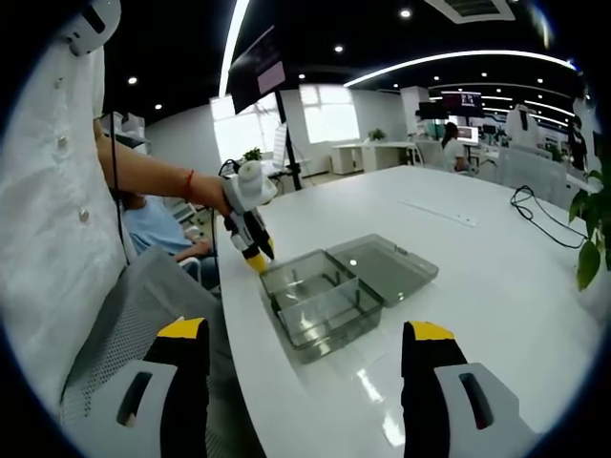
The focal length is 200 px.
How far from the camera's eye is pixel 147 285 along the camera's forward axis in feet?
0.653

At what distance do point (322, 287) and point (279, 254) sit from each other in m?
0.162

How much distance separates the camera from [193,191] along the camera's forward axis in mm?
296

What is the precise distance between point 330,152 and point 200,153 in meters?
3.452

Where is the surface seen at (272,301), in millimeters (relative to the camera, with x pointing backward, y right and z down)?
(-255, -45, 90)

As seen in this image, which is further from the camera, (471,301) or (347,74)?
(347,74)

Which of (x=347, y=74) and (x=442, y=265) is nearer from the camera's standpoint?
(x=442, y=265)

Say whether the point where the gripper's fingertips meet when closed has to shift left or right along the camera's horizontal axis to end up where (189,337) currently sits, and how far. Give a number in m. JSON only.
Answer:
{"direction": "left", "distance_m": 0.064}

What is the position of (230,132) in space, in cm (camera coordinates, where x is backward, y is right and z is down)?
(-430.4, -187.4, -250.2)

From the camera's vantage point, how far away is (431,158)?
5.803 feet

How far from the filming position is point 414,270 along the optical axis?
279 millimetres

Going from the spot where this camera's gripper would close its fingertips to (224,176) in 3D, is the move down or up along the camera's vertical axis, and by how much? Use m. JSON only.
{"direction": "up", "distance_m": 0.160}

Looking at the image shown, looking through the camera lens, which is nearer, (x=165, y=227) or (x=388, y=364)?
(x=388, y=364)

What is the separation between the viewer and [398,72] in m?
3.635

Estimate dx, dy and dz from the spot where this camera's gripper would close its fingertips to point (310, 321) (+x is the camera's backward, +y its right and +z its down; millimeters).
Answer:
(-126, 2, 55)

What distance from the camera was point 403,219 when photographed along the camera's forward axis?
0.493 meters

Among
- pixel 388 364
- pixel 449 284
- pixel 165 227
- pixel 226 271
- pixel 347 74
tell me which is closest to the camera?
pixel 388 364

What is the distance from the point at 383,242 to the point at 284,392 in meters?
0.299

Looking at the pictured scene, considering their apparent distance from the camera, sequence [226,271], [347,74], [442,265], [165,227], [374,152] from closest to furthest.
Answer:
[442,265], [226,271], [165,227], [374,152], [347,74]

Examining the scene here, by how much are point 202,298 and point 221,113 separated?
527.4 cm

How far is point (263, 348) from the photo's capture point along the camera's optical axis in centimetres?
23.1

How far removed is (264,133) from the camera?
4.568 m

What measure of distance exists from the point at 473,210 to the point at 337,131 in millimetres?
5454

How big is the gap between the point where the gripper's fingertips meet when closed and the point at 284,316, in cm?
11.2

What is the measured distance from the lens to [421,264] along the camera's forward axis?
28.1 cm

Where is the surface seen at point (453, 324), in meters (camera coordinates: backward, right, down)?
(-0.193, 0.195, 0.121)

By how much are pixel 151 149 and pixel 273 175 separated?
501.8cm
